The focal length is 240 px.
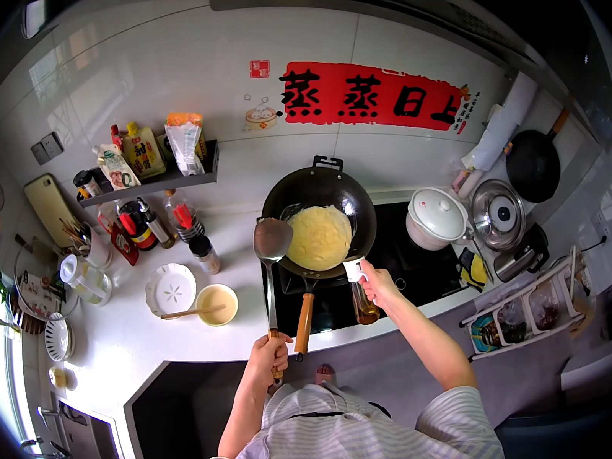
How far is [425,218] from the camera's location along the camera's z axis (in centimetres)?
69.9

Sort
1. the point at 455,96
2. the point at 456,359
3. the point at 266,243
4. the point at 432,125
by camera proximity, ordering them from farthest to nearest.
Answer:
the point at 432,125 > the point at 455,96 > the point at 266,243 > the point at 456,359

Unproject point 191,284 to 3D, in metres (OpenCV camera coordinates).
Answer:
(-0.379, 0.183, 0.701)

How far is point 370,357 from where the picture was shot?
130.7 cm

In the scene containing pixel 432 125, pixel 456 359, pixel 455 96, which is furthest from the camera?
pixel 432 125

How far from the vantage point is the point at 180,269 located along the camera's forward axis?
0.708 metres

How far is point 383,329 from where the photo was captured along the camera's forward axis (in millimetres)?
651

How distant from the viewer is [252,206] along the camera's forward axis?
86.3cm

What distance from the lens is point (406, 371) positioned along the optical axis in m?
1.227

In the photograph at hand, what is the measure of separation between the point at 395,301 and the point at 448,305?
1.774ft

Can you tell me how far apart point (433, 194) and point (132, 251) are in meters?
1.124

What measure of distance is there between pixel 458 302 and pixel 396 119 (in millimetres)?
725

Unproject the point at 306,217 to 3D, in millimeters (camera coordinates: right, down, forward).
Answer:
(3, -39, 777)

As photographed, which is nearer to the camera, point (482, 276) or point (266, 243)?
point (266, 243)

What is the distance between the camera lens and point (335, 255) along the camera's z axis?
0.720 metres

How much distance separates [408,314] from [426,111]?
644 mm

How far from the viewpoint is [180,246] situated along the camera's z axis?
0.771m

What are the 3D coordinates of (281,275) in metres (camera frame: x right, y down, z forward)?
(-0.077, 0.147, 0.736)

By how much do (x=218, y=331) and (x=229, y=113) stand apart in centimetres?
65.9

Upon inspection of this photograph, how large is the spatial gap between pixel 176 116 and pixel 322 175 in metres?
0.461

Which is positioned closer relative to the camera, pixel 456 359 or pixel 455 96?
pixel 456 359

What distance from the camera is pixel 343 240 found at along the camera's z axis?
0.743m

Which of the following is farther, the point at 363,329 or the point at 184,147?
the point at 363,329
